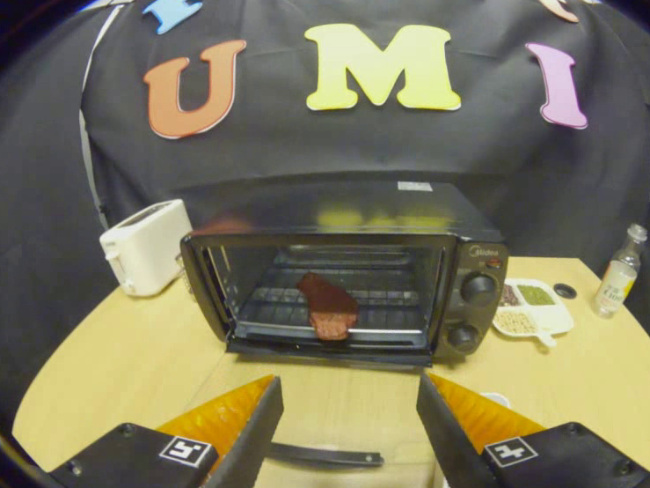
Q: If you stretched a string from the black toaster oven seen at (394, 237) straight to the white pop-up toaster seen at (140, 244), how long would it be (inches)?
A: 18.5 in
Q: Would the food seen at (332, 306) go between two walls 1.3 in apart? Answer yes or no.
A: no
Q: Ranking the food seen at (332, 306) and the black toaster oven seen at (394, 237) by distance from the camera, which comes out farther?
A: the food
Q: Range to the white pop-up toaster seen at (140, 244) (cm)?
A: 41.9 cm
